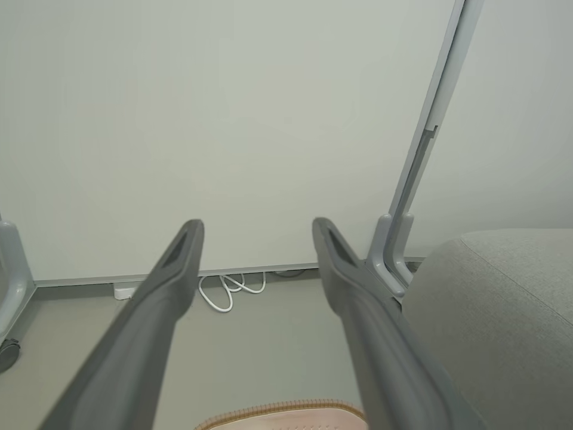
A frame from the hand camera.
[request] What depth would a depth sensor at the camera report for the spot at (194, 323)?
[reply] About 0.731 meters.
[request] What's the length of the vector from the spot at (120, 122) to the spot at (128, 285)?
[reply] About 0.431 meters.
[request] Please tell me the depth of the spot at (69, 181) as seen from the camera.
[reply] About 0.587 meters.
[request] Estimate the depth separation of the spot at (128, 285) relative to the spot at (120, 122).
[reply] About 0.194 meters.
